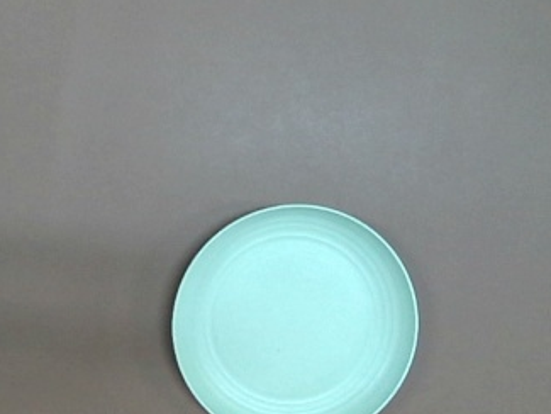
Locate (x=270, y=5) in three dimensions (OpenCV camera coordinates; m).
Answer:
(-0.006, -0.181, 0.606)

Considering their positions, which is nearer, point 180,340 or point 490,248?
point 180,340

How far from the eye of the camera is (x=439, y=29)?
0.63 meters

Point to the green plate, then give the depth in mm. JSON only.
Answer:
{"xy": [294, 326], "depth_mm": 618}

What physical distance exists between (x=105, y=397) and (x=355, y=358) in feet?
0.79

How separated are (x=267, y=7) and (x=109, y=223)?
24.3 cm

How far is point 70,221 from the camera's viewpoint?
23.37 inches

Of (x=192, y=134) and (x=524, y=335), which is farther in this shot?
(x=524, y=335)

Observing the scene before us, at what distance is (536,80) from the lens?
640 mm

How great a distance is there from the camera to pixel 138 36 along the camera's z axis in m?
0.59

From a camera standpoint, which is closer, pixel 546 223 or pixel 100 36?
pixel 100 36

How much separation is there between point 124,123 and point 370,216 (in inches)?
9.58

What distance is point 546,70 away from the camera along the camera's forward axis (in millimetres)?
640

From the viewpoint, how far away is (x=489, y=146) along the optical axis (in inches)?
25.10

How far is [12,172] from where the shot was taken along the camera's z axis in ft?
1.92

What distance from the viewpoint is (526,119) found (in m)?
0.64

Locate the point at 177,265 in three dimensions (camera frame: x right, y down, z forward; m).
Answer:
(-0.093, 0.055, 0.608)

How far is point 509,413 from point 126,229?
40.8 cm
